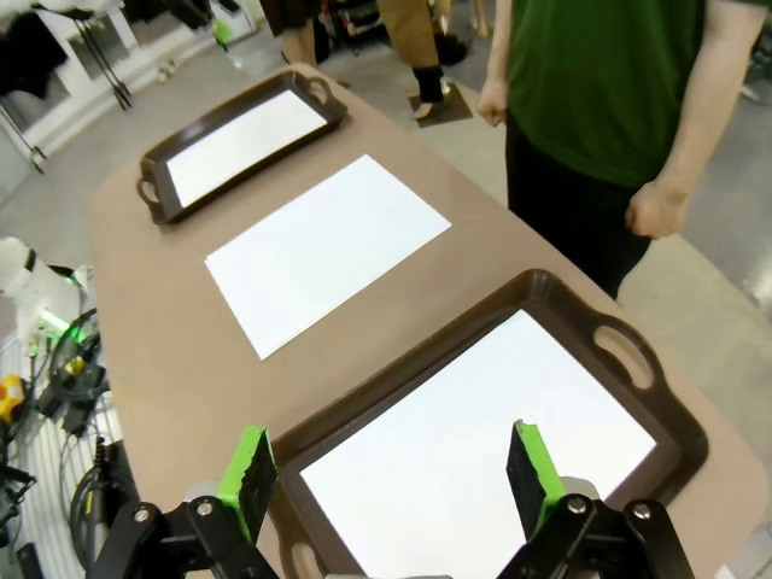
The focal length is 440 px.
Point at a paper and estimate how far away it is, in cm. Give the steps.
Pixel: (335, 238)
Opposite edges: (232, 310), (406, 188)
Size in pixels = sqrt((406 - 232)**2 + (310 - 188)**2) = 213 px
Real size ~ 29.8 cm
Depth = focal length * real size / size in pixels = 440 * 29.8 / 213 = 61.6 cm
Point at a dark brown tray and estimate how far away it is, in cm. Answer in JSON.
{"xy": [537, 292], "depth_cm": 46.8}
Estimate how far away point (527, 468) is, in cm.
11.3
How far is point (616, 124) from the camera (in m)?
0.521
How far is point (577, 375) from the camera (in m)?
0.417
